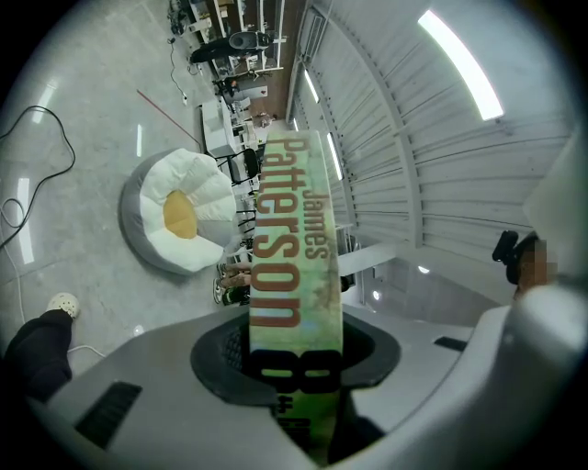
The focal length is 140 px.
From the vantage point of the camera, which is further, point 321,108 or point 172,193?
point 321,108

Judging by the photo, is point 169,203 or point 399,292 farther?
point 399,292

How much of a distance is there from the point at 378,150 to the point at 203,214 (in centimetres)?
312.2

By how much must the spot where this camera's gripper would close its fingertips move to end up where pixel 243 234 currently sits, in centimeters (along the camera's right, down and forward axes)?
(-126.7, -5.7, 323.5)

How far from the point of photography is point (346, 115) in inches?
105.31

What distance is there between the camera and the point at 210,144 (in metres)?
1.804

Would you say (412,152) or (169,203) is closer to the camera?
(169,203)

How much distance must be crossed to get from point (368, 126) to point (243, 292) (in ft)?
12.163

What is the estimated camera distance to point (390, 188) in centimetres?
231.3

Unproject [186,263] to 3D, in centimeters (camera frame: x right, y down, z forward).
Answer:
(-73.8, 20.0, 79.5)

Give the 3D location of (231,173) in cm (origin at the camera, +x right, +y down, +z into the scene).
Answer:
(-97.4, -95.3, 196.2)

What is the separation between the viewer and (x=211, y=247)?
3.632ft

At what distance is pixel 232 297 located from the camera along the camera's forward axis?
1.526m

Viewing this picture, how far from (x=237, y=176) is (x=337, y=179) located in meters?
3.340

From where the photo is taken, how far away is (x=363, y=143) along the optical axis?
2.579m

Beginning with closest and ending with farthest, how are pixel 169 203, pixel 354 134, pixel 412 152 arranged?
1. pixel 169 203
2. pixel 412 152
3. pixel 354 134

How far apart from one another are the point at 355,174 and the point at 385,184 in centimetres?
109.3

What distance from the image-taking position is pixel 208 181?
3.391 ft

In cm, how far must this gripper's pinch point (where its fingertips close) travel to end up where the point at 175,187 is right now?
113.0

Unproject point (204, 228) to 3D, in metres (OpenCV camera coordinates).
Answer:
(-0.807, -0.059, 1.119)

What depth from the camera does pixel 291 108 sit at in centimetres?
458.7

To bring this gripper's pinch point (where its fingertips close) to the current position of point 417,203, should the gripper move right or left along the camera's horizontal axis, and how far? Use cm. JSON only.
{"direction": "right", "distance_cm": 186.8}

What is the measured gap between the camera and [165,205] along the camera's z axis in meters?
0.699

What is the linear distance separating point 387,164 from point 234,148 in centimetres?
284.5

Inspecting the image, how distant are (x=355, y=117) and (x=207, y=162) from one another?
333.4cm

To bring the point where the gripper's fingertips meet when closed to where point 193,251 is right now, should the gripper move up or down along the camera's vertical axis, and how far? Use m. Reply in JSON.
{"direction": "down", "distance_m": 0.075}

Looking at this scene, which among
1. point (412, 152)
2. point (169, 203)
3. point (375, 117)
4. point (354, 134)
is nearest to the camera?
point (169, 203)
